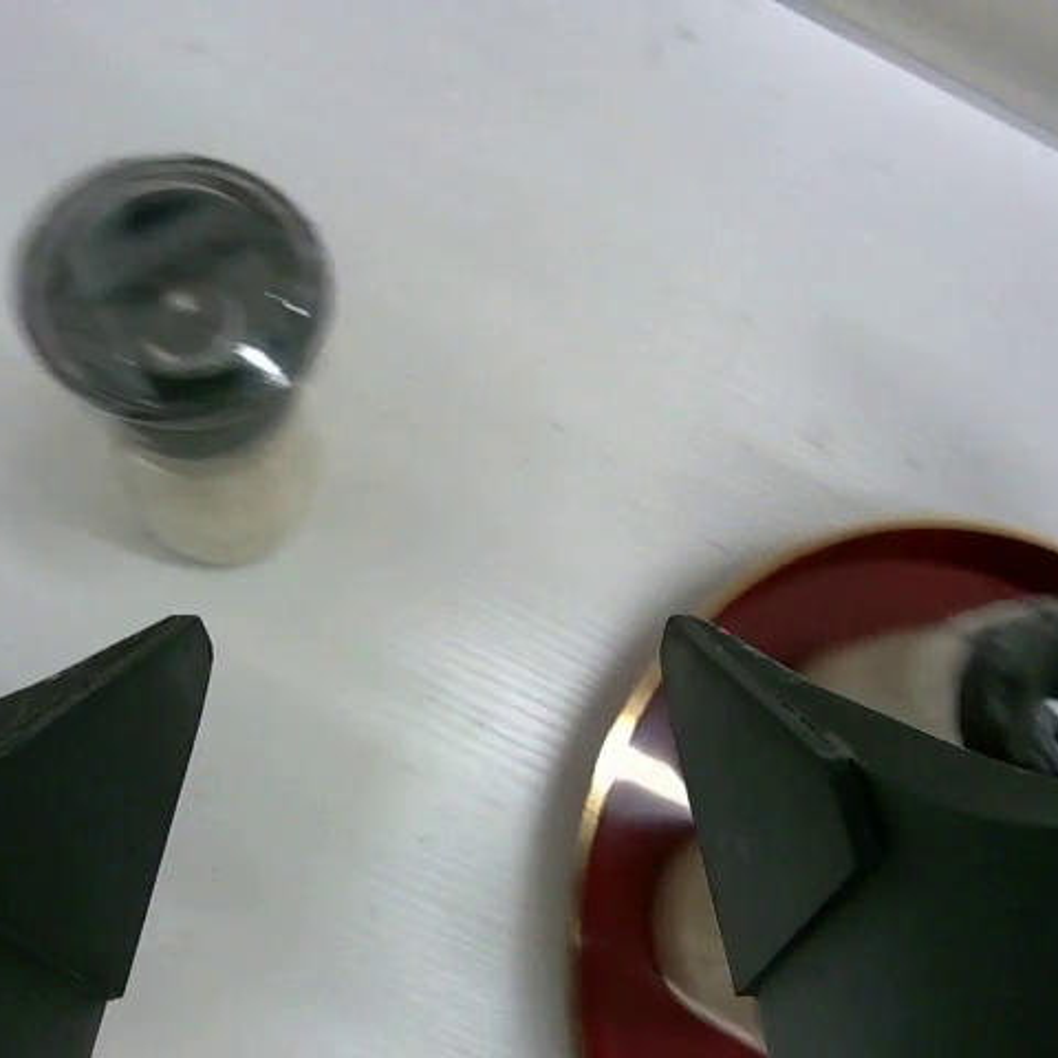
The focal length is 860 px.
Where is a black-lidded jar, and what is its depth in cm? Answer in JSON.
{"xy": [175, 276], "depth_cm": 17.4}
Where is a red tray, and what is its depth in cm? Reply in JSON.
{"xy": [900, 574], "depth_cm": 33.4}
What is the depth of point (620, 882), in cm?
28.4
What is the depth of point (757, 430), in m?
0.34
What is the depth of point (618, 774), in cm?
29.3
